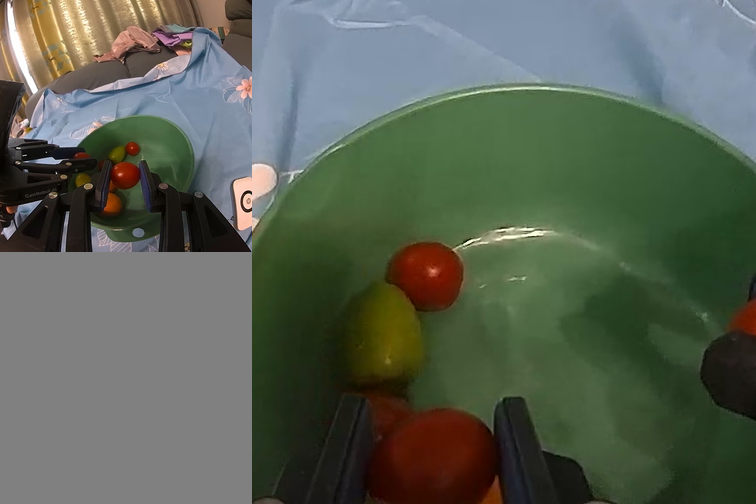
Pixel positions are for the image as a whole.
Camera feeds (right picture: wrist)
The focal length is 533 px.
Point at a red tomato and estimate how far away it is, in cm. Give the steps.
Pixel: (430, 274)
Edge pixels: (402, 248), (455, 299)
Size in the image = sqrt((455 - 402)^2 + (299 - 248)^2) = 74 px
True size ≈ 3.0 cm
Depth = focal length * true size / size in the image = 533 * 3.0 / 74 = 21.6 cm
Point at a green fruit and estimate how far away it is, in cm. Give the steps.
Pixel: (384, 334)
Edge pixels: (343, 335), (423, 339)
Size in the image = sqrt((423 - 343)^2 + (339 - 335)^2) = 80 px
True size ≈ 3.0 cm
Depth = focal length * true size / size in the image = 533 * 3.0 / 80 = 20.0 cm
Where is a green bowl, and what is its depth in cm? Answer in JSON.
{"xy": [612, 147], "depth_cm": 20.3}
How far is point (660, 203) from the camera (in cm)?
20.8
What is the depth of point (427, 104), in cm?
18.9
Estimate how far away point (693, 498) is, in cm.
17.4
